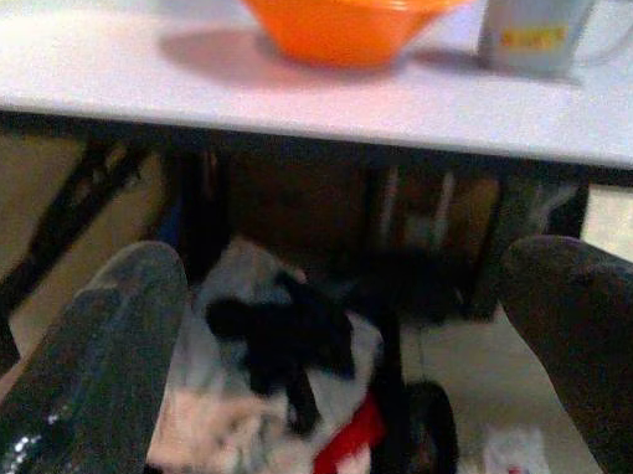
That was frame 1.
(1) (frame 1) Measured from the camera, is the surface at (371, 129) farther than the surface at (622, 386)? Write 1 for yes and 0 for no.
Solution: 1
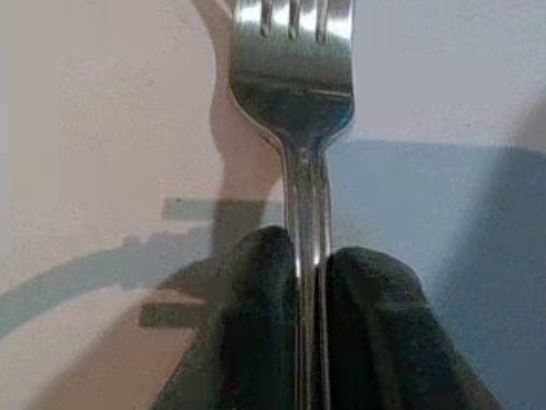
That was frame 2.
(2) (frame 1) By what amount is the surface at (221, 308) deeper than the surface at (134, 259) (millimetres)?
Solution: 658
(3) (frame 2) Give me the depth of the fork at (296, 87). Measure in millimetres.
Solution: 128
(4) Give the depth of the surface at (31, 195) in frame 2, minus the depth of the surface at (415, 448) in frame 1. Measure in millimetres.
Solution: -591
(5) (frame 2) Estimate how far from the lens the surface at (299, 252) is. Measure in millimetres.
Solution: 108
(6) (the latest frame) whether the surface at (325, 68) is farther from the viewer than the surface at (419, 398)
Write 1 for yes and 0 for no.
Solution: 1
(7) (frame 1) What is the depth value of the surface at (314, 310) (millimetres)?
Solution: 764
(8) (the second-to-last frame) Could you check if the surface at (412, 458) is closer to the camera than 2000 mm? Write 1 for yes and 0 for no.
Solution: 1
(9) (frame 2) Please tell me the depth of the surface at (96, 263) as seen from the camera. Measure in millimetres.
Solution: 108
